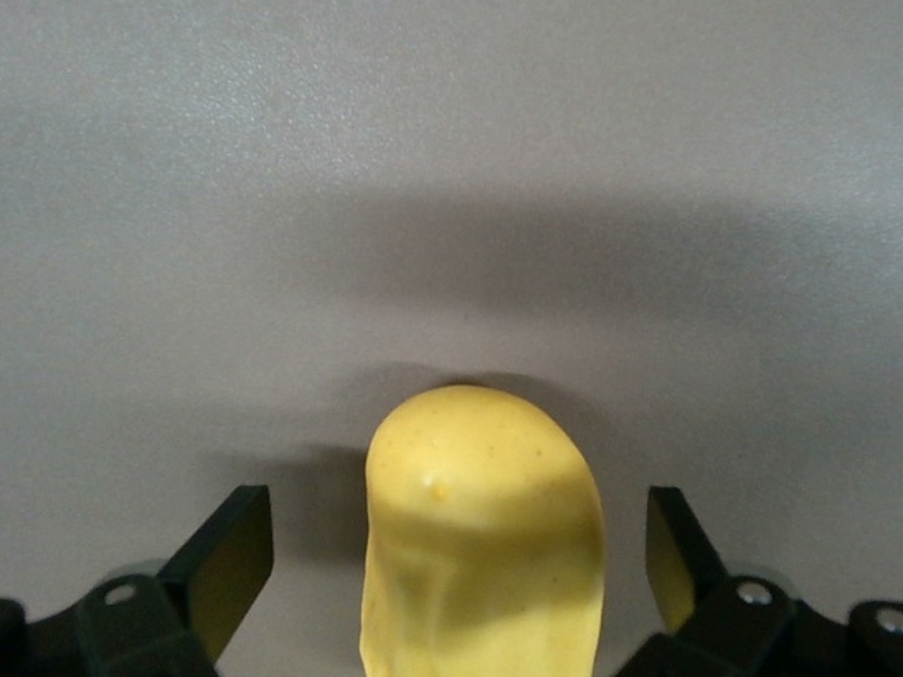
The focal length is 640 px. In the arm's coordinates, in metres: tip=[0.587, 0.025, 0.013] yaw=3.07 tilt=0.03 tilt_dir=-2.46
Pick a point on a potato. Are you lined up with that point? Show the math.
Potato: pixel (482, 535)
Spot straight below the gripper: (460, 529)
Offset right in the picture ≈ 0.006 m
Offset up in the picture ≈ 0.014 m
Picture right, in the arm's axes = (cos(yaw), sin(yaw)) = (cos(3.07), sin(3.07)) = (-0.997, 0.072)
Picture up, in the arm's axes = (-sin(yaw), cos(yaw)) = (-0.072, -0.997)
Move = offset right × picture right + offset up × picture up = 0.006 × (-0.997, 0.072) + 0.014 × (-0.072, -0.997) = (-0.007, -0.014) m
Goal = tip + move = (0.587, 0.025) + (-0.007, -0.014) = (0.580, 0.011) m
Length of the move = √((-0.007)² + (-0.014)²) = 0.016 m
Lined up (within 0.02 m)? 0.016 < 0.02, so yes
